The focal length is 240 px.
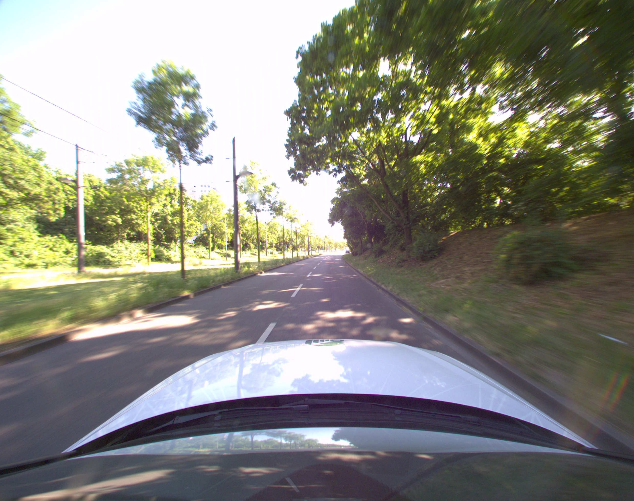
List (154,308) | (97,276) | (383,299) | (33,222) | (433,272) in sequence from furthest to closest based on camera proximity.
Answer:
(33,222) > (97,276) > (433,272) > (383,299) > (154,308)

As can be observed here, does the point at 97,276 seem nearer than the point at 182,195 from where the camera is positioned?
No

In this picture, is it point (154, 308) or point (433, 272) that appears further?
point (433, 272)

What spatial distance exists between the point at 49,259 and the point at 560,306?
33116 millimetres

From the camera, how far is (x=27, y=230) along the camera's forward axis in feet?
78.0

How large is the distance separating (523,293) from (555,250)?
102 centimetres

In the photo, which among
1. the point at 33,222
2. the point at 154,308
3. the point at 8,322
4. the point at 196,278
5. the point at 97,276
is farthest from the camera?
the point at 33,222

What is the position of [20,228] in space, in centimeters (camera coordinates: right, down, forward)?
(-2913, -201, 2294)

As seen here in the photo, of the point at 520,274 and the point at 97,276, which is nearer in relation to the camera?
the point at 520,274

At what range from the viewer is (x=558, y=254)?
4.69 m

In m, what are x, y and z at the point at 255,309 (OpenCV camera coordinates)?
(-1.74, 1.58, 6.30)

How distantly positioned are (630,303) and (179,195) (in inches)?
472

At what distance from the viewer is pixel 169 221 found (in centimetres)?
3827

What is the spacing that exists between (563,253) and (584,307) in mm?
1813

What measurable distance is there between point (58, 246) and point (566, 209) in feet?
123

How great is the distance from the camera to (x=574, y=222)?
21.8ft

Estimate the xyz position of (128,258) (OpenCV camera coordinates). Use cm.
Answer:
(-2385, 119, 2935)

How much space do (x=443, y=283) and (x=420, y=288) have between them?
2.62 feet

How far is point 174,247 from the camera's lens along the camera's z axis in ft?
133

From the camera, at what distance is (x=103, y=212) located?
30711 mm

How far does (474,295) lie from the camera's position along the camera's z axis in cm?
558

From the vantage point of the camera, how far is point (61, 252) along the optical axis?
77.0ft

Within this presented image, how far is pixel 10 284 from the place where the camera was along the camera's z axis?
10.3 meters
